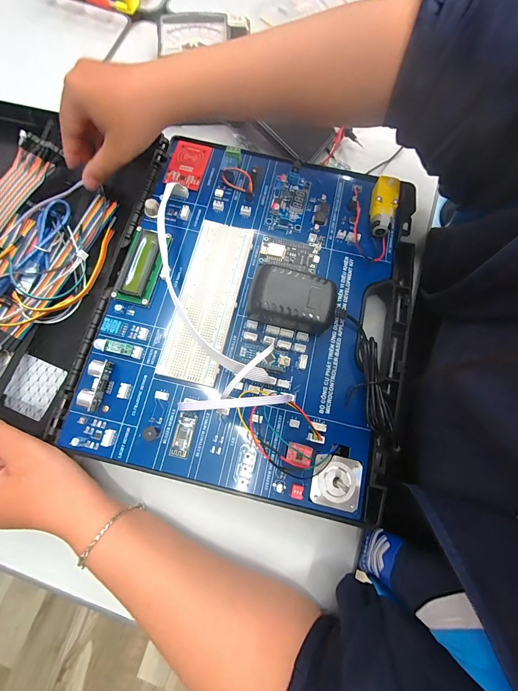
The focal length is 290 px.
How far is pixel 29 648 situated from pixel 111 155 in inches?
45.41

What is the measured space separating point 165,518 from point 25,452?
133 mm

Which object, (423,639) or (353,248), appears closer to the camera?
(423,639)

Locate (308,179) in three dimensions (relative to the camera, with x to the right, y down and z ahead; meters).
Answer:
(0.056, -0.189, 0.325)

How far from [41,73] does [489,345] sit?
742 millimetres

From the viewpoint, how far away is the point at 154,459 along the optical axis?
253 millimetres

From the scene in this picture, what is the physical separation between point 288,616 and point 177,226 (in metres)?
0.362

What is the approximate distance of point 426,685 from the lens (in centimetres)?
16.2

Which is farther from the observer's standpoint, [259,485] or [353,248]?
[353,248]

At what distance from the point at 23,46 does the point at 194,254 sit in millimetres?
505

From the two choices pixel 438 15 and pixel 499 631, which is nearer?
pixel 499 631

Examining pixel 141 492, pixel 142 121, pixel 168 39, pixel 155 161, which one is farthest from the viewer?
pixel 168 39

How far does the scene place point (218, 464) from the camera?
257mm

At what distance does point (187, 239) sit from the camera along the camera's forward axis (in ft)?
1.003

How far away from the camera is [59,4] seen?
41.8 centimetres

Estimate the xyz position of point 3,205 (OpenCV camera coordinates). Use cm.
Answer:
(-29.6, -16.2, 32.1)

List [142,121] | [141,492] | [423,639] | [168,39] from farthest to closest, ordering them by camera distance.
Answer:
[168,39] > [141,492] > [142,121] > [423,639]

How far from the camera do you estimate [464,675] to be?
15.9cm

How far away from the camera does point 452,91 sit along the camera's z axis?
0.196 metres

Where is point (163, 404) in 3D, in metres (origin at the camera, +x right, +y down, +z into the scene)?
(-0.088, 0.053, 0.263)

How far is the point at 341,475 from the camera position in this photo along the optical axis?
0.255 m

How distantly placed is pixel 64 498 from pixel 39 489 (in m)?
0.020

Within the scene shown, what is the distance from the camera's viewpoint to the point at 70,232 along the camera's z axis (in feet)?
1.014
